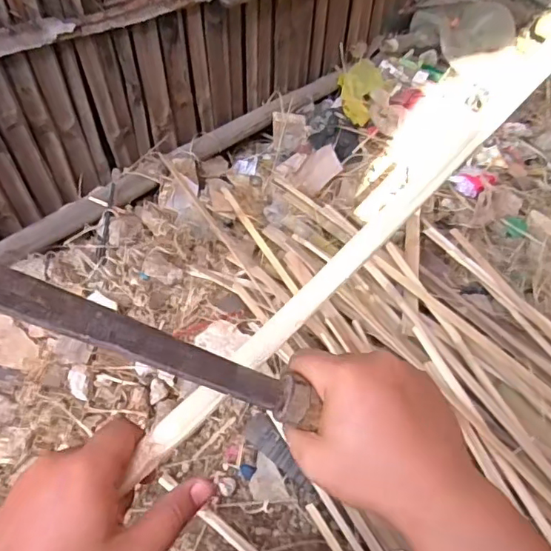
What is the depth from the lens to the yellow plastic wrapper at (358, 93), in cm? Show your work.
Edge pixels: (361, 58), (361, 126)
True size across the view: about 15.6 cm
Size in pixels = 126 - 58 = 68 px
Focal length: about 540 px
Distance from the camera = focal length * true size / size in pixels = 540 * 15.6 / 68 = 123.9 cm
